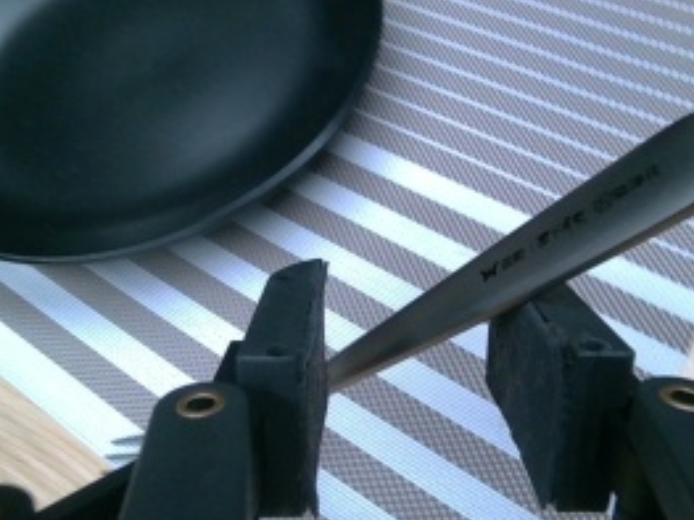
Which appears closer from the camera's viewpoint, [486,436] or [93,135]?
[486,436]

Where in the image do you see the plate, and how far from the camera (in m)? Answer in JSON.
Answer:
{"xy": [120, 80], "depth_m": 0.257}

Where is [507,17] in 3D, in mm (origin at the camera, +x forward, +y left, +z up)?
(253, -72, 108)

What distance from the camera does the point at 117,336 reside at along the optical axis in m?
0.209

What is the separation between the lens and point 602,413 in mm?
72

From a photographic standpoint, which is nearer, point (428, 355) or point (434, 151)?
point (428, 355)

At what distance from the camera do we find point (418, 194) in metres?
0.219

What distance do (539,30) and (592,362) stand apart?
21.7 cm

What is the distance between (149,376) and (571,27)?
0.222 metres

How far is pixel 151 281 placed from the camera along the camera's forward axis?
0.715 ft

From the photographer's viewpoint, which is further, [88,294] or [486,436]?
[88,294]

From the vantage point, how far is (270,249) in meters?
0.217

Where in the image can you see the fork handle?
(595, 215)

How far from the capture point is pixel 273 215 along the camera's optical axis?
224 millimetres

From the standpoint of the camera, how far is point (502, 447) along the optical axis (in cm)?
17.5

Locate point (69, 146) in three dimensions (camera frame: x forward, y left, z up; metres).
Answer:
(0.242, 0.116, 0.047)

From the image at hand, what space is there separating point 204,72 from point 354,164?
8.2cm

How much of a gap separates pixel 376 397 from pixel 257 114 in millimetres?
125

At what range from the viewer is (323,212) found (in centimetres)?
22.1
